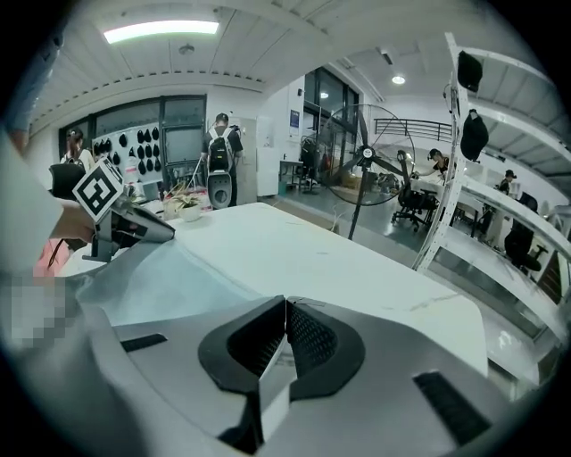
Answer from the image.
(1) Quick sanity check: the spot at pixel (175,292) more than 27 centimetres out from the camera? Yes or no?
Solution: no
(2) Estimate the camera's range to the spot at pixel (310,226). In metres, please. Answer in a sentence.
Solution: The estimated depth of the spot at pixel (310,226) from the camera is 0.355 metres.
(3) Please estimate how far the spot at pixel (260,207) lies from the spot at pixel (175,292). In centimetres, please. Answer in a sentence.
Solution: The distance from the spot at pixel (260,207) to the spot at pixel (175,292) is 38.4 centimetres.
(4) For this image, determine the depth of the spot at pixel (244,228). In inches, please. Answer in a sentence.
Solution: The distance between the lens and the spot at pixel (244,228) is 12.7 inches.
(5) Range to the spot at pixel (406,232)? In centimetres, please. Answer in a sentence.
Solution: The camera is separated from the spot at pixel (406,232) by 152.0 centimetres.
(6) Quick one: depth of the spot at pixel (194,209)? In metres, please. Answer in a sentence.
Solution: In this image, the depth of the spot at pixel (194,209) is roughly 0.328 metres.
